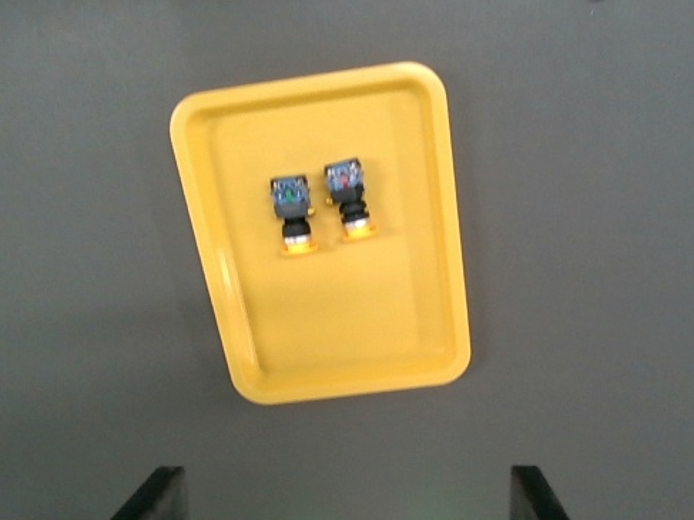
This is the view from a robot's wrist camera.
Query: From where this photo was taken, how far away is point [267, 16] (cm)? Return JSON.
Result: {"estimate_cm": 53.6}
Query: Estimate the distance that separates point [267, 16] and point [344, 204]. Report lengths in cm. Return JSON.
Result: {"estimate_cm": 19.0}
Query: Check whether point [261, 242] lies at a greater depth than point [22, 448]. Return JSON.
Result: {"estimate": false}
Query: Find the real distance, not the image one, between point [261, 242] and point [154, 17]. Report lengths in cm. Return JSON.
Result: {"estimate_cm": 23.7}
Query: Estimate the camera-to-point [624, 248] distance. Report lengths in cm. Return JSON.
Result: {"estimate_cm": 57.0}
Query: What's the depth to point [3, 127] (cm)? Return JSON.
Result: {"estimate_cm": 58.3}
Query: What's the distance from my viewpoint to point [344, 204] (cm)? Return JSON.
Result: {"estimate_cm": 55.5}
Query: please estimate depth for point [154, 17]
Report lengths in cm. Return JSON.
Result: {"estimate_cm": 54.4}
